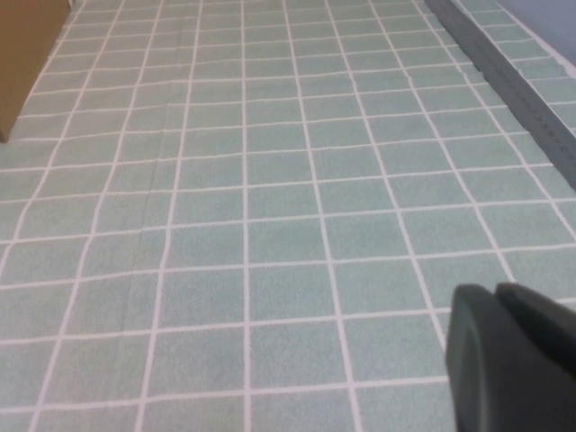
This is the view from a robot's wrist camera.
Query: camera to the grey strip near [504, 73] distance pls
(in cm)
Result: 48.2
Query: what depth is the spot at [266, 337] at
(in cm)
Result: 27.8
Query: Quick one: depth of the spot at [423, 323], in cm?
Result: 28.1
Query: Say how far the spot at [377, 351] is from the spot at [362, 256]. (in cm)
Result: 6.6
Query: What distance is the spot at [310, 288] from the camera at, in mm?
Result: 302
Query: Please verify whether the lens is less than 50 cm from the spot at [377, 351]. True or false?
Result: true
